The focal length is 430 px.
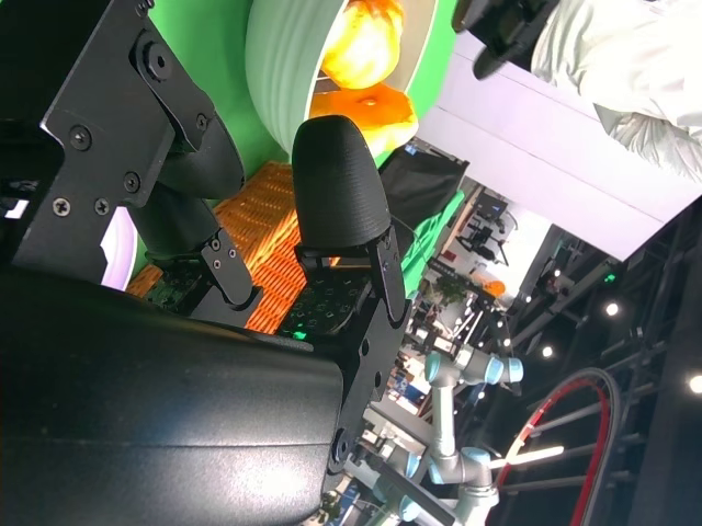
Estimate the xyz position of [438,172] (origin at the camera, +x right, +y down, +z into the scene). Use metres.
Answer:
(0.231, -0.255, 1.212)

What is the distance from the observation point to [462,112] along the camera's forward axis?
7.830ft

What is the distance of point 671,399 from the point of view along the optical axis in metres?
3.28

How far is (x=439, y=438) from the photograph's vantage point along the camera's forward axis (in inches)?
62.23

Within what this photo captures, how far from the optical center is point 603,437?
12.137ft

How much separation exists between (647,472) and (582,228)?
6.640 ft

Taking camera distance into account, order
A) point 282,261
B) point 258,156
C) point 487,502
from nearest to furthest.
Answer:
point 258,156 < point 282,261 < point 487,502

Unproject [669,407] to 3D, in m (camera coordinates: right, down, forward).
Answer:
(2.415, 1.123, 3.253)

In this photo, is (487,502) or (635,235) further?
(635,235)

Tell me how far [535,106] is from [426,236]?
140.8cm

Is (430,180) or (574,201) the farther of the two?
(574,201)

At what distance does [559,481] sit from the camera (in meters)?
4.03

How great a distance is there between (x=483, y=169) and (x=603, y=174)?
63.6 cm

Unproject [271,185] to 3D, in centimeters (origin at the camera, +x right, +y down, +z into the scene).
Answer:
(-8.3, -7.5, 41.6)

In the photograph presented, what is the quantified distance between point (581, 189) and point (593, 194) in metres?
0.07

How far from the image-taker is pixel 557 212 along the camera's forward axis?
2454mm

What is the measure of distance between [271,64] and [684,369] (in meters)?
4.17

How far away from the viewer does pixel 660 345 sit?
390.8 centimetres

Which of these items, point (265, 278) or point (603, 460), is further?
point (603, 460)

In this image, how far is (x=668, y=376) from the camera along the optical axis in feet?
11.18

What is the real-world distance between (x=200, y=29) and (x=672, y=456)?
3.92 m

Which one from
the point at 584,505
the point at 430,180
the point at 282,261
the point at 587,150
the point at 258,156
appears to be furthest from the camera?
the point at 584,505

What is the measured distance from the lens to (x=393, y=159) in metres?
1.22
